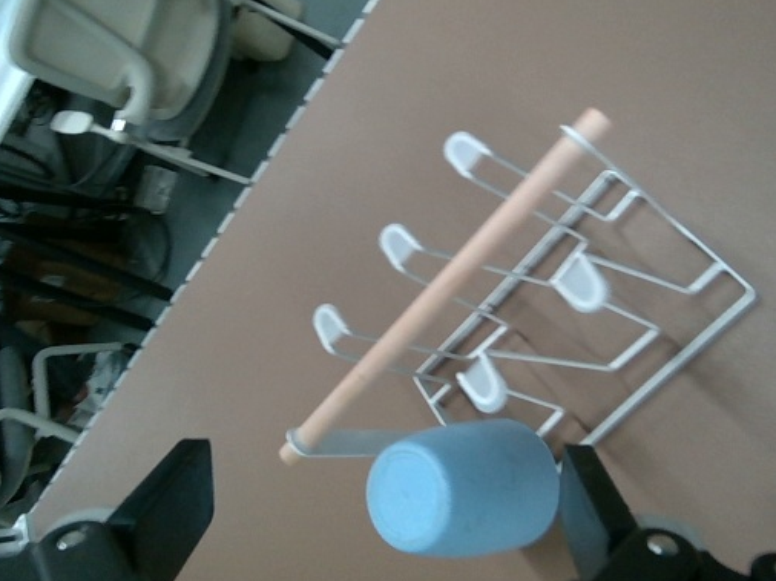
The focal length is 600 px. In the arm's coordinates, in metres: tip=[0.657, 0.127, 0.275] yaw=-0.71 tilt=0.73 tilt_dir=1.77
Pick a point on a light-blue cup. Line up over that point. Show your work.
Light-blue cup: pixel (470, 489)
Where the gripper would land: (659, 458)
Gap right in the picture ≈ -0.055 m
Gap up in the picture ≈ -0.011 m
Picture right, in the arm's axes = (cos(yaw), sin(yaw)) = (cos(-0.71), sin(-0.71)) = (0.758, -0.652)
Picture up, in the arm's axes = (-sin(yaw), cos(yaw)) = (0.652, 0.758)
Move = gap right · picture right + gap up · picture up = -0.055 · (0.758, -0.652) + (-0.011) · (0.652, 0.758) = (-0.049, 0.028) m
Goal = tip + move = (0.657, 0.127) + (-0.049, 0.028) = (0.608, 0.155) m
Length of the move = √((-0.049)² + 0.028²) = 0.056 m
Lined up before moving (within 0.02 m)? 0.056 ≥ 0.02, so no
